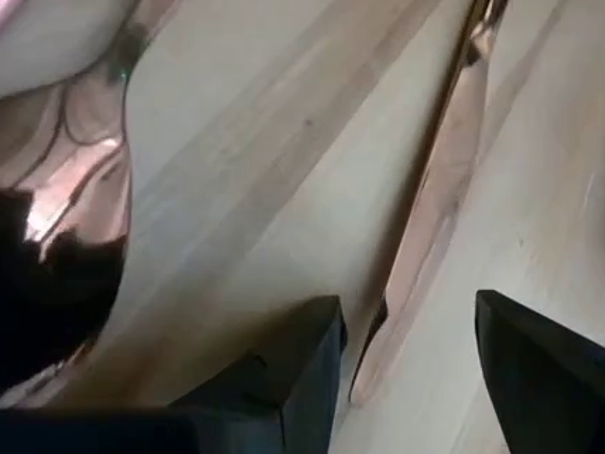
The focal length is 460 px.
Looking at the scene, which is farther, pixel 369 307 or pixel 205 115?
pixel 369 307

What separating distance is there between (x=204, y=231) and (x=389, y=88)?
0.060 metres

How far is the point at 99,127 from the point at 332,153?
1.87 inches

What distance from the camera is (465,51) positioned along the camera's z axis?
0.131 metres

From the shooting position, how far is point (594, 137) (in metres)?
0.188

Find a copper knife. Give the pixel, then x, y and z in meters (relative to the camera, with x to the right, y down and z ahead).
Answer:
(431,212), at (0.036, -0.004, 0.122)

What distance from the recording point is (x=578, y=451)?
61 mm

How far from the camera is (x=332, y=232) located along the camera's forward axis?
103 millimetres

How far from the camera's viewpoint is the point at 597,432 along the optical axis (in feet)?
0.187

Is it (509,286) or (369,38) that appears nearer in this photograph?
(369,38)

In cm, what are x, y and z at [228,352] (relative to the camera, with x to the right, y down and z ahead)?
(-1.4, 2.4, 8.9)

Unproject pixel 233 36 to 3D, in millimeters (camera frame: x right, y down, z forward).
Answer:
(-13, -36, 89)

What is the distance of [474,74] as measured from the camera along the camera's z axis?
0.437 feet

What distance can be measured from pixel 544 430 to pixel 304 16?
92 millimetres

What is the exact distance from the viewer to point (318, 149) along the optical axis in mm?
100

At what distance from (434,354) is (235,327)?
0.062 m

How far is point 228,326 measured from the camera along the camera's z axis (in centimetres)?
8.8
